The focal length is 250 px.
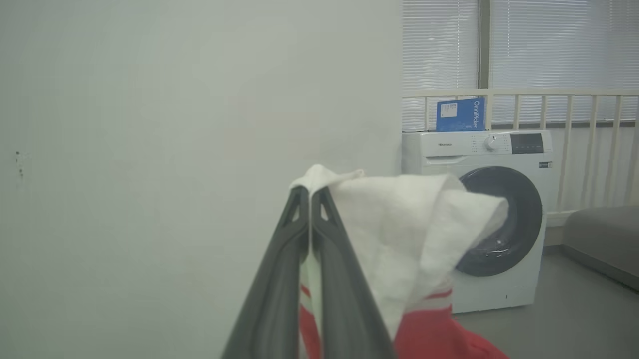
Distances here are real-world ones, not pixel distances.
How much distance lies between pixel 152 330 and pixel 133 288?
0.093 metres

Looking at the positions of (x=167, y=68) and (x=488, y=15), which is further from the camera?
(x=488, y=15)

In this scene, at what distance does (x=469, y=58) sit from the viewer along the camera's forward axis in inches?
51.99

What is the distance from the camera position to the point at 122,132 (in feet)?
1.518

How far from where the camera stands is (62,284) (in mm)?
338

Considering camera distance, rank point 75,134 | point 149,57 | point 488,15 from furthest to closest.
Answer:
point 488,15, point 149,57, point 75,134

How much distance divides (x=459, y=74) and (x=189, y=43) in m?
1.377

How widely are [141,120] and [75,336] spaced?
381 millimetres

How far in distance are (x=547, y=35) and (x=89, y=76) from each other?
6.691ft

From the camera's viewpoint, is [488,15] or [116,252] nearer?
[116,252]

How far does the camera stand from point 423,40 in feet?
4.320

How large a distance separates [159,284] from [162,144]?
0.903 ft

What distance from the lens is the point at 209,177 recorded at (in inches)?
21.62

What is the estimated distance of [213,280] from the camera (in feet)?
1.998

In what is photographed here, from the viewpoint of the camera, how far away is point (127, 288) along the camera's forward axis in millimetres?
398

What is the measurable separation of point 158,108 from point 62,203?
23.4 cm

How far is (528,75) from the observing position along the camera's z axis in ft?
4.419

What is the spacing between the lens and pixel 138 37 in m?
0.458

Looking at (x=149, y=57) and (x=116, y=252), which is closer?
(x=116, y=252)

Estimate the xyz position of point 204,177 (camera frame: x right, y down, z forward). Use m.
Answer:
(-0.254, 0.011, 0.545)

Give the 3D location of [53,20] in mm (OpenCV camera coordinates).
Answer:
(-425, -245, 358)

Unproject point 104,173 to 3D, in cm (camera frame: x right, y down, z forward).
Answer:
(-33.7, 0.2, 37.3)

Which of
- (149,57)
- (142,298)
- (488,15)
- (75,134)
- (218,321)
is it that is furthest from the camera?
(488,15)
